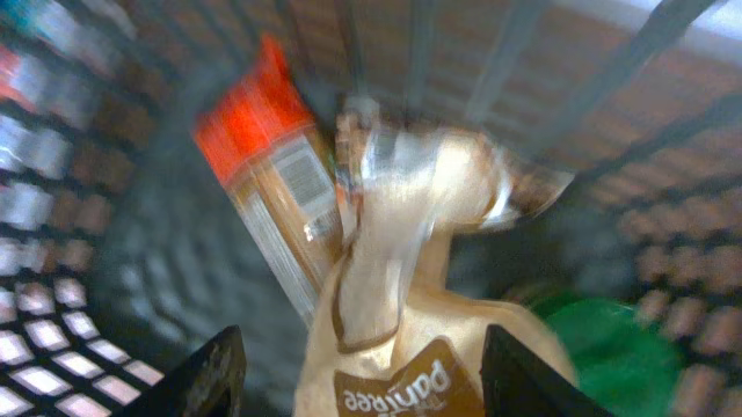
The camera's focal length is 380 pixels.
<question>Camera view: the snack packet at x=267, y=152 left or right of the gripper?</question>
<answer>left</answer>
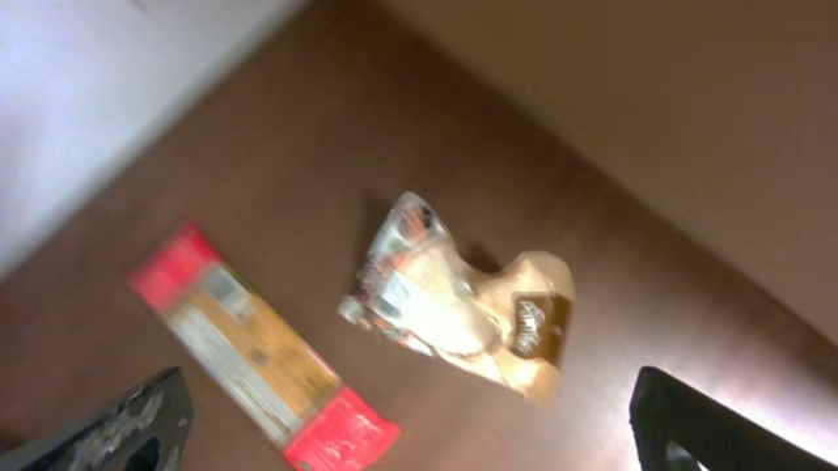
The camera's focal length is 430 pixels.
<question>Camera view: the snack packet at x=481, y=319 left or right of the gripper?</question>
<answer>right</answer>
